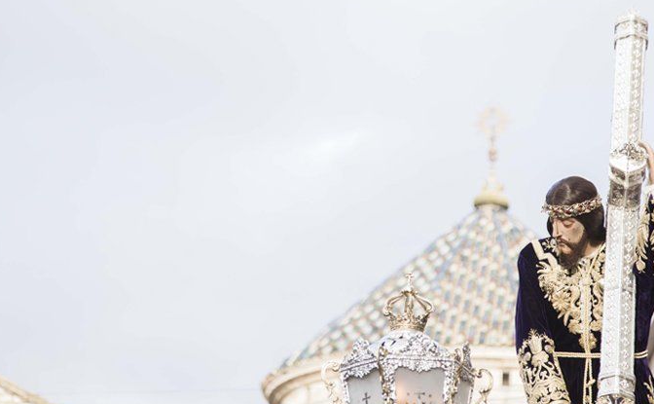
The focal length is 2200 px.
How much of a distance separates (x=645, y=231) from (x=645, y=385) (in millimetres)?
580

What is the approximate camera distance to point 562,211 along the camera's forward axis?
27.5 feet

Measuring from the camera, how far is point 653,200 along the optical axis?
8359 millimetres

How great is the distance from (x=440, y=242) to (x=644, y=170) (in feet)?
117

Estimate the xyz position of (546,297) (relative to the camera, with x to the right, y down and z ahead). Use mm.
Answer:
(850, 370, 8513)

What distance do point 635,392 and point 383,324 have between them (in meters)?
32.2

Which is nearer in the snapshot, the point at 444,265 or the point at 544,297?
the point at 544,297

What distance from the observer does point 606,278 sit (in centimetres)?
813

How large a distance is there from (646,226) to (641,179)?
0.35m

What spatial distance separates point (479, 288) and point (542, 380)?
107 ft

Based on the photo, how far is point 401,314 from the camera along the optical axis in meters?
10.4

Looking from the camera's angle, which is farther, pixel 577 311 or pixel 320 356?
pixel 320 356

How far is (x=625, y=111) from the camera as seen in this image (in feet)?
26.3

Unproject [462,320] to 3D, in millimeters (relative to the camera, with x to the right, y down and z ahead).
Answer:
(2417, 2114, 39131)

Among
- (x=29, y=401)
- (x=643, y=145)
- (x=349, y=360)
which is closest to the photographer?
(x=643, y=145)

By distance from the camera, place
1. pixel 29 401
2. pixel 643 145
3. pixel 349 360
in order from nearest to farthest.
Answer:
pixel 643 145, pixel 349 360, pixel 29 401

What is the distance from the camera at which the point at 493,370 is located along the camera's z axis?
38.0 metres

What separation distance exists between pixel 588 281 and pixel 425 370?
1779mm

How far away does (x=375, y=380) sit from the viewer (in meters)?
10.1

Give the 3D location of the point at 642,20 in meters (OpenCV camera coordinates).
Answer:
(1.17, -0.67, 8.14)

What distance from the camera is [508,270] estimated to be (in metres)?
41.4

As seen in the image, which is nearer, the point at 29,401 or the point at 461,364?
the point at 461,364

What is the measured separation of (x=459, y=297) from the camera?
132 feet
